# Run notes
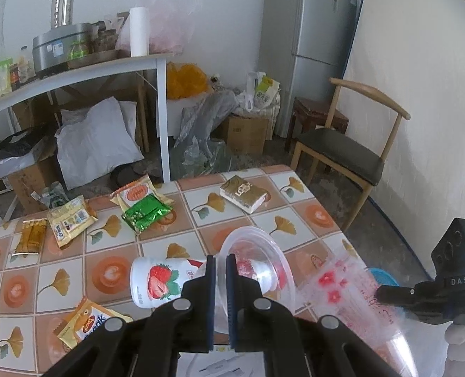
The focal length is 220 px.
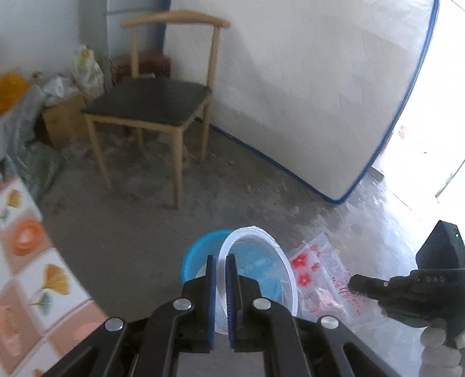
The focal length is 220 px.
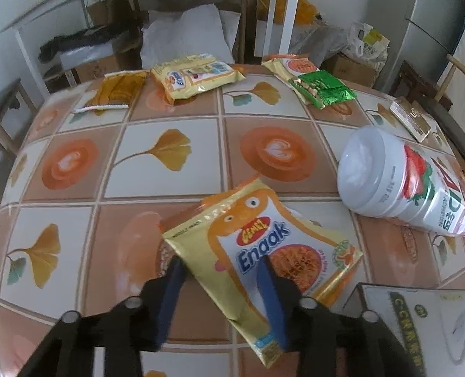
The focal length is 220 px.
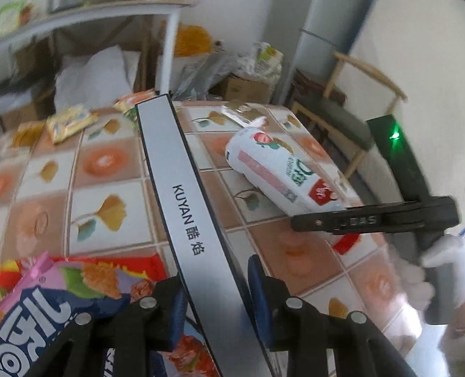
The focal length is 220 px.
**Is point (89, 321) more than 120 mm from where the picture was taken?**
no

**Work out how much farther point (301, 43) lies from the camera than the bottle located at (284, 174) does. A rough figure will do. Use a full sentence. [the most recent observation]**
The extra depth of point (301, 43) over the bottle located at (284, 174) is 1097 mm.

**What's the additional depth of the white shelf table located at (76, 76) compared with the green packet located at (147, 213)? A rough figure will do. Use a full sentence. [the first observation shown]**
The white shelf table located at (76, 76) sits deeper in the scene than the green packet located at (147, 213), by 189 mm.

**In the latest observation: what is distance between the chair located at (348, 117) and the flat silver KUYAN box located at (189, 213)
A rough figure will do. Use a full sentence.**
Taking depth into account, the chair located at (348, 117) and the flat silver KUYAN box located at (189, 213) are 1116 mm apart.

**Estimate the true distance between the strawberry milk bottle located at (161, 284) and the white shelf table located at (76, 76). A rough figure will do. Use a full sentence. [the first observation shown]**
The white shelf table located at (76, 76) lies at a distance from the strawberry milk bottle located at (161, 284) of about 737 mm.

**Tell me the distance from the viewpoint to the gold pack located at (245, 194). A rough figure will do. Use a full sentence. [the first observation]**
Looking through the camera, the gold pack located at (245, 194) is about 409 mm away.

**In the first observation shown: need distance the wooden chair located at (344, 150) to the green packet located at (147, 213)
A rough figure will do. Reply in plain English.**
Straight-line distance, the wooden chair located at (344, 150) to the green packet located at (147, 213): 880 mm.

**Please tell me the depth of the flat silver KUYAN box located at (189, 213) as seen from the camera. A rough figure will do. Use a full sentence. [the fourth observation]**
The flat silver KUYAN box located at (189, 213) lies at roughly 101 mm from the camera.

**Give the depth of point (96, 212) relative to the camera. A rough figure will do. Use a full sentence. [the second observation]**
The range from the camera to point (96, 212) is 773 mm.

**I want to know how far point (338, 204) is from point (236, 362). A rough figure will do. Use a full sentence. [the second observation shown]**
Point (236, 362) lies at a distance from point (338, 204) of about 887 mm.

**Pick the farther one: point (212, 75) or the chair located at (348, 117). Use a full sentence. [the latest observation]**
Comparing how far point (212, 75) and the chair located at (348, 117) are from the camera, the farther is point (212, 75).

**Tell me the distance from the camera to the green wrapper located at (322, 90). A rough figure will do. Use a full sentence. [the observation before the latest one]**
The green wrapper located at (322, 90) has a depth from the camera of 222 mm.

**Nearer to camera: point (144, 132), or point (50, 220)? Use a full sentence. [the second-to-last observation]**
Depth-wise, of point (144, 132) and point (50, 220), the nearer is point (50, 220).

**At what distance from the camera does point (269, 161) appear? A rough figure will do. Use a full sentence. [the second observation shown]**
Measured from the camera, point (269, 161) is 1194 mm away.

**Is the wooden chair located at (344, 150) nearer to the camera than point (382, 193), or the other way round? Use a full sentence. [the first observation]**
In the depth comparison of point (382, 193) and the wooden chair located at (344, 150), the closer one is the wooden chair located at (344, 150).

